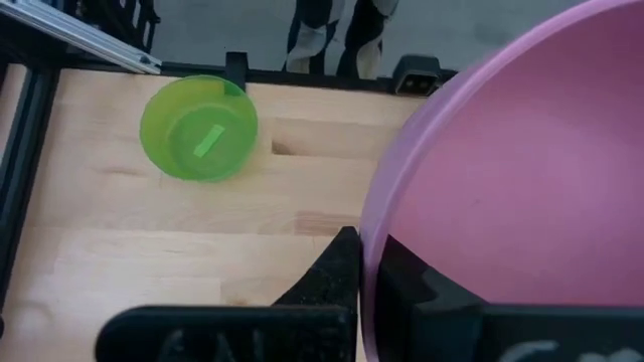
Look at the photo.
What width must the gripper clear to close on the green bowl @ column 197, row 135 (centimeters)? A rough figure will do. about 12 centimetres
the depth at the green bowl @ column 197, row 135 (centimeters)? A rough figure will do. about 38 centimetres
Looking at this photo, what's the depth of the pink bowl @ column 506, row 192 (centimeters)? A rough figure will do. about 14 centimetres
